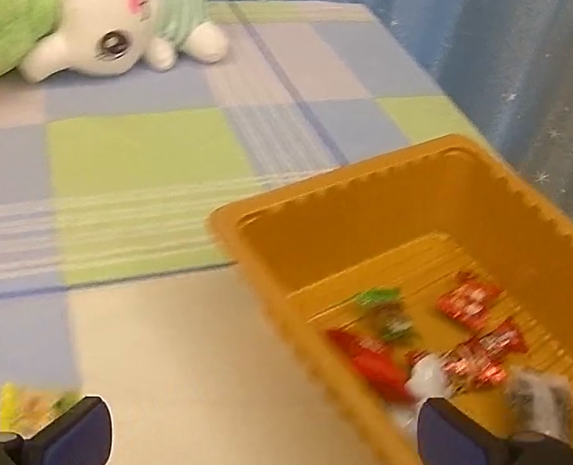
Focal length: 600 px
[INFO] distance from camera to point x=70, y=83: 506 mm
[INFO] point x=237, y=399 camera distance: 314 mm
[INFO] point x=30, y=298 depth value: 338 mm
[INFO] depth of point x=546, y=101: 1162 mm
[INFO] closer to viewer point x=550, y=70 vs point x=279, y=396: Point x=279, y=396
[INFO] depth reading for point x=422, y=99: 572 mm
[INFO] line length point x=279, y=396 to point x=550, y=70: 1021 mm
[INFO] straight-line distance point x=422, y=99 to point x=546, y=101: 734 mm
